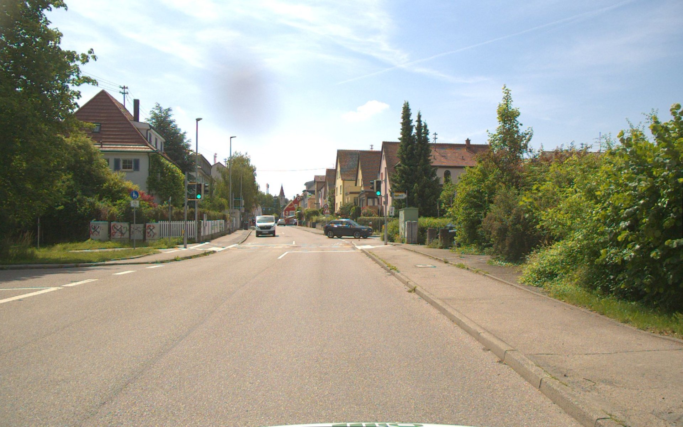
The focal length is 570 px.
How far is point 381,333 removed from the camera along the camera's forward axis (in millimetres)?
7537

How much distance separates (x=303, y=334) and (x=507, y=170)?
18045 mm

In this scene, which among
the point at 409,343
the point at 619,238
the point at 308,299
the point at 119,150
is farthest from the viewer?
the point at 119,150

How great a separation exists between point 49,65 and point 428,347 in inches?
824

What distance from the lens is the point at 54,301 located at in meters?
10.5

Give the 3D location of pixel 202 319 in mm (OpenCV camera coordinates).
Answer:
(-2161, 1569, 8620)

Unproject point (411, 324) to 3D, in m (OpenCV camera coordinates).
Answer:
(0.91, 1.56, 8.19)

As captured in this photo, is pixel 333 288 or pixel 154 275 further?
pixel 154 275

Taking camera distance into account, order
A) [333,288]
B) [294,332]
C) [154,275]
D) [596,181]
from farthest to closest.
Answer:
[154,275] → [333,288] → [596,181] → [294,332]

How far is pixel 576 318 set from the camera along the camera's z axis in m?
7.94

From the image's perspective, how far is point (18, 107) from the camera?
1916 cm

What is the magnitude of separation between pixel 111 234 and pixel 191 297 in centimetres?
3068

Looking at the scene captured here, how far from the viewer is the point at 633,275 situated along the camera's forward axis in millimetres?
8229

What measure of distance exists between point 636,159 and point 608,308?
2.11m

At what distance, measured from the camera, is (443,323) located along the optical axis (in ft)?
27.0

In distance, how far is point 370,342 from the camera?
696cm

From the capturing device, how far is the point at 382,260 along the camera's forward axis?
19.7 metres

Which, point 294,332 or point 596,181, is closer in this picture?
point 294,332

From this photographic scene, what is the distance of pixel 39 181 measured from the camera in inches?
837

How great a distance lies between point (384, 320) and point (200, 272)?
9.94 metres

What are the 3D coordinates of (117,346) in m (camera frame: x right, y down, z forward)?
(-2.69, 1.53, 6.75)

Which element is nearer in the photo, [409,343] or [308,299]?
[409,343]

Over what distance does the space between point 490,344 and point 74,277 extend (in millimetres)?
12289
